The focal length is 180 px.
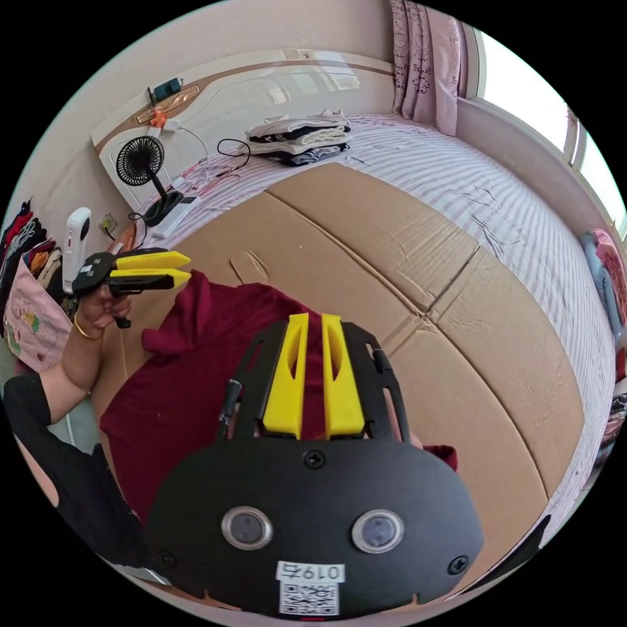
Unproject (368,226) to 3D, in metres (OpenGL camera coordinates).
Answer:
(0.109, 0.180, -0.335)

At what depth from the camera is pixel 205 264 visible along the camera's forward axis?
340mm

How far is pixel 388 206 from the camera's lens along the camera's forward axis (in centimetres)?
35.8

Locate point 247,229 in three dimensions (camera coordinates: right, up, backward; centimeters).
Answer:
(-15.3, 19.6, -37.1)

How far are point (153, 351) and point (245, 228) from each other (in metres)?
0.318

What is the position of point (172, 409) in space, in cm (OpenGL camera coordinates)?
(-22.7, -14.8, -21.5)

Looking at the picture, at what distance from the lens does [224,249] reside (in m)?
0.351

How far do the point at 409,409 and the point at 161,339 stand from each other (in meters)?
0.393

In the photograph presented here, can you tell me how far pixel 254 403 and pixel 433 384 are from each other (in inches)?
9.58

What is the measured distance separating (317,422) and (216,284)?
281mm

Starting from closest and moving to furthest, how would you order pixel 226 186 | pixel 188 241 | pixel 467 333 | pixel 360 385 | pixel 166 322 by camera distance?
pixel 360 385 → pixel 467 333 → pixel 166 322 → pixel 188 241 → pixel 226 186

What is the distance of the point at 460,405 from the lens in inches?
7.53

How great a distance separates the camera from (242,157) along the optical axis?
58.6 cm

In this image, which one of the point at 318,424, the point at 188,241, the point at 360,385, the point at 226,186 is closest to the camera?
the point at 360,385

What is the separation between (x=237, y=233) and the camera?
370 mm

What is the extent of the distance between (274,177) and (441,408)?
0.707 metres

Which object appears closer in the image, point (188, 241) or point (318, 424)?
point (318, 424)

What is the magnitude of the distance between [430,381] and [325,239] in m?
0.297

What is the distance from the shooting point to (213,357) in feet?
0.807

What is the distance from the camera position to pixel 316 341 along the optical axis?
0.240 meters

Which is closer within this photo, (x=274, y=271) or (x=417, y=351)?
(x=417, y=351)

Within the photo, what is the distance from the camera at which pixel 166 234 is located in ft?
1.400
